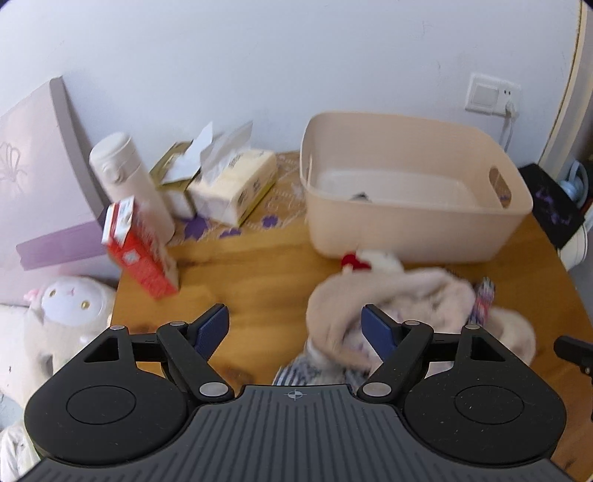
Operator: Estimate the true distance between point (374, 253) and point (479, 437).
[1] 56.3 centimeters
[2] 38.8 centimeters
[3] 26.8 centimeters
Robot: [3]
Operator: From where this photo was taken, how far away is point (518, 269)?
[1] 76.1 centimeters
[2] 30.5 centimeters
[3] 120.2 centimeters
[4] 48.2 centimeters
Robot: [2]
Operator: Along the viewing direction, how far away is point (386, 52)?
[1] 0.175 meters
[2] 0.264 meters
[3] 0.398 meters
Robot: [3]
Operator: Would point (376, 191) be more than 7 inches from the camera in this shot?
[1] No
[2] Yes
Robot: [2]
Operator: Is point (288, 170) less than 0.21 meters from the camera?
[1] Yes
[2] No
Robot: [2]
